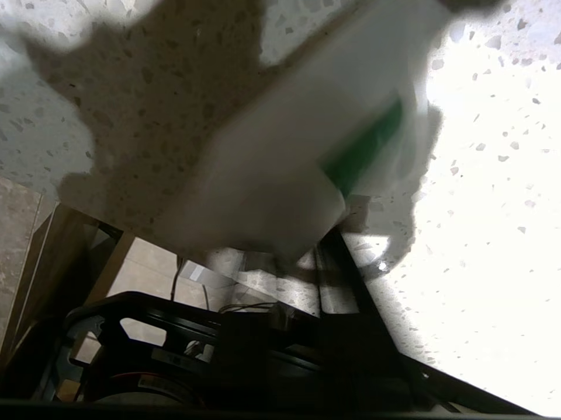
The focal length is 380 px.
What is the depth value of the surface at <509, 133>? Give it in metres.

~0.128 metres

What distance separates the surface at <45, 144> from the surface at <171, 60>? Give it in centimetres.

~5.7 centimetres

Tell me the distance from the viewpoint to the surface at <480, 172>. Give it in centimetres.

~13.6 centimetres

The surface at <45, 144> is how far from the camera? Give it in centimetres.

~13.0 centimetres

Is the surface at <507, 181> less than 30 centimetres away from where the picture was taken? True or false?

true

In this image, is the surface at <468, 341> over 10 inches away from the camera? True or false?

false

